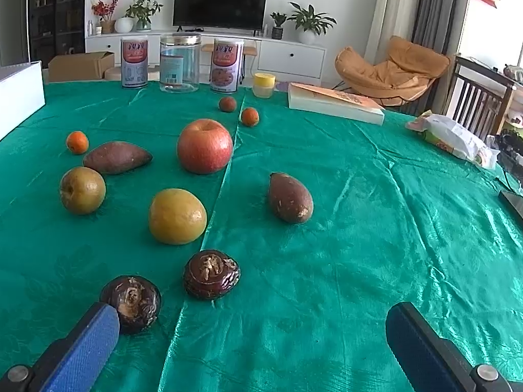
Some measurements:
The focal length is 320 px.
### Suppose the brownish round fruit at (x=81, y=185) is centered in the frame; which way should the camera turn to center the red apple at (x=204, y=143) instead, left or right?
right

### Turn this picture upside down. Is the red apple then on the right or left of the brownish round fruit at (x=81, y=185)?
left

